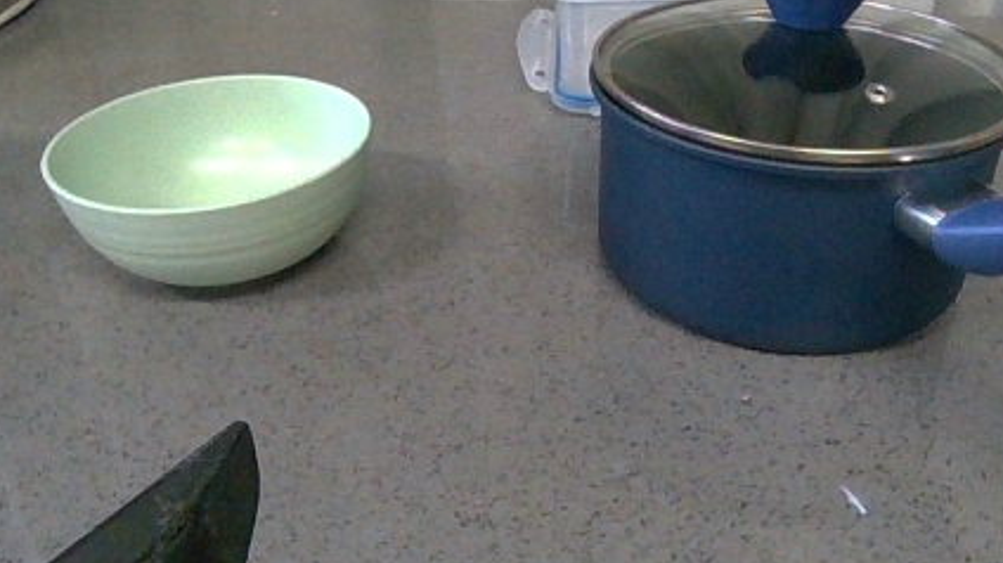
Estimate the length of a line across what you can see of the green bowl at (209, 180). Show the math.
True span: about 12.5 cm
Edges: (46, 180), (363, 180)
Span in the image = 363 - 46 = 317 px
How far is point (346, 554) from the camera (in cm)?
28.1
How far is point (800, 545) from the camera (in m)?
0.284
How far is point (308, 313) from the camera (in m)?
0.387
